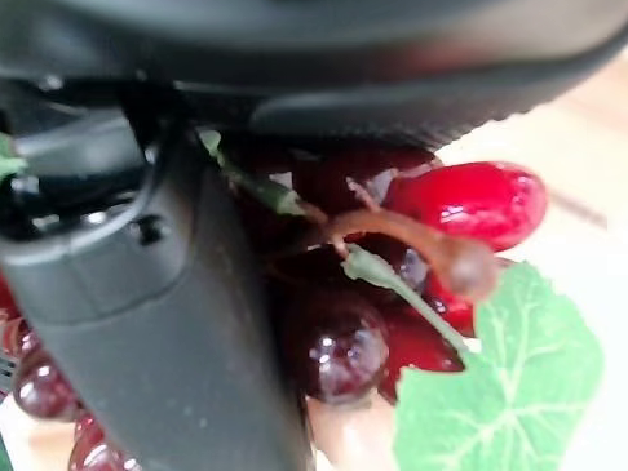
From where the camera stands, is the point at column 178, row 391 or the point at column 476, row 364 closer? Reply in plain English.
Going with the point at column 178, row 391.
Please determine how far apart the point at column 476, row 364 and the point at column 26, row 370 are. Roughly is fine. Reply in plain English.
It's about 0.10 m.
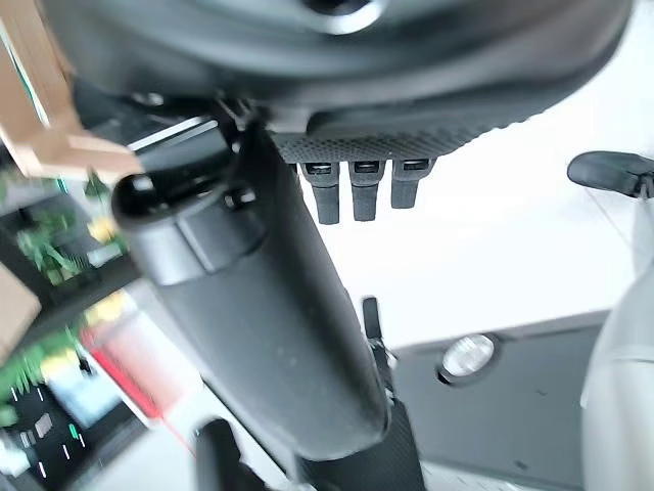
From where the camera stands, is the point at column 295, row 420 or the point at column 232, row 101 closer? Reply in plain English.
Going with the point at column 232, row 101.
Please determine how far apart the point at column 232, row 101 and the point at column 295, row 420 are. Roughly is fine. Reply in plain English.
It's about 0.07 m.
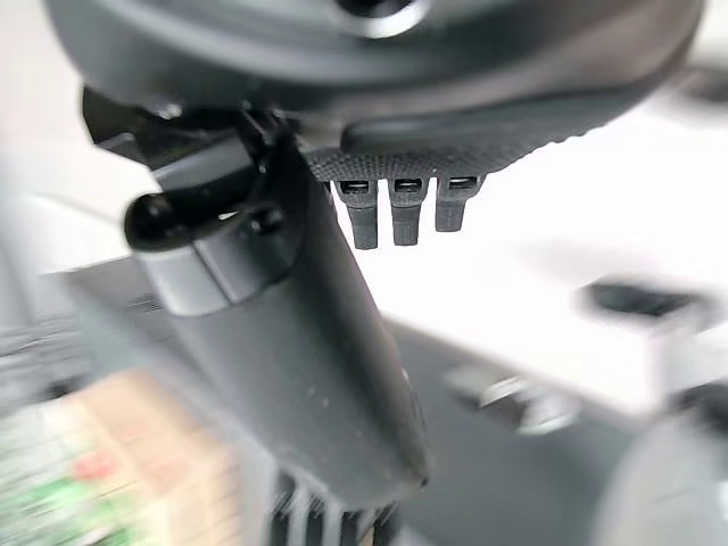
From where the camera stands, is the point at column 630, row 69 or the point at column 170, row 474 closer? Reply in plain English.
Going with the point at column 630, row 69.
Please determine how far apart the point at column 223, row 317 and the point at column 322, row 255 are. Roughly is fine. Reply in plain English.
It's about 0.02 m.
